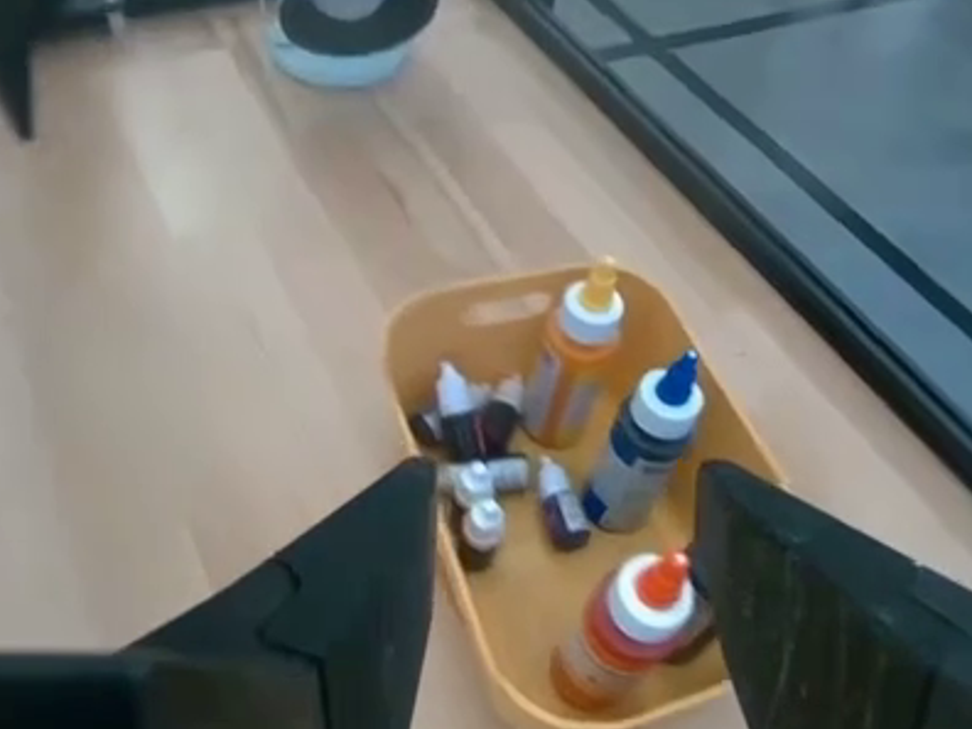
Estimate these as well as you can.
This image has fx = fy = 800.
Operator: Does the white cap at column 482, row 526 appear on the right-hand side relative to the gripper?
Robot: No.
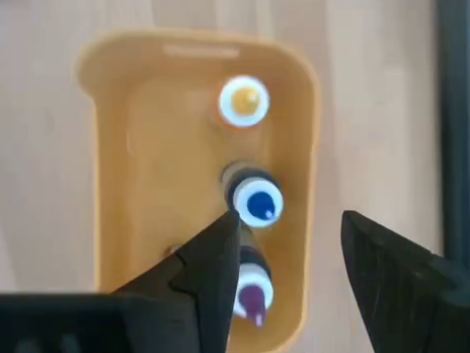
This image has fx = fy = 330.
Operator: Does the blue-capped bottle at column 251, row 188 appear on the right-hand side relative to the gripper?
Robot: No.
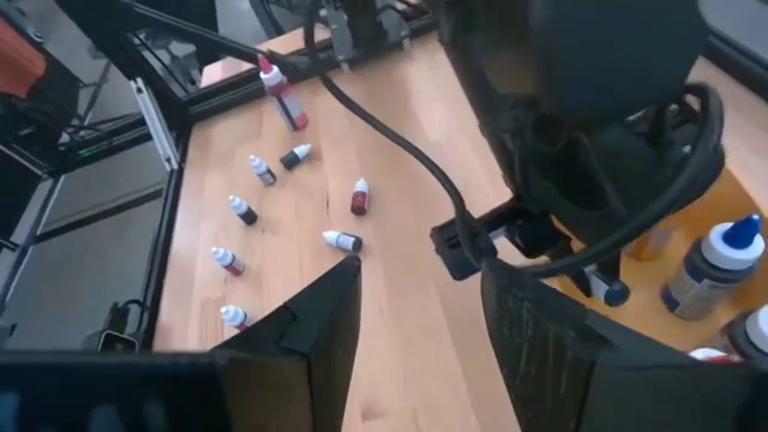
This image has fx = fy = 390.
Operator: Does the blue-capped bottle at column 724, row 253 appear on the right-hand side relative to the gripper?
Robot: Yes.
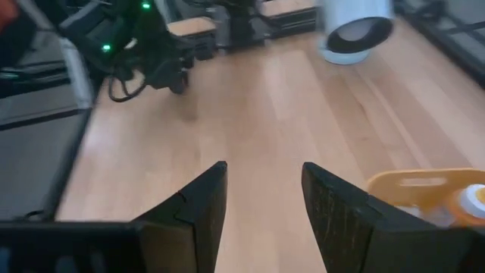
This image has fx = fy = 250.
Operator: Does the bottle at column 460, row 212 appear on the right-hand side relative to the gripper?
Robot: Yes.
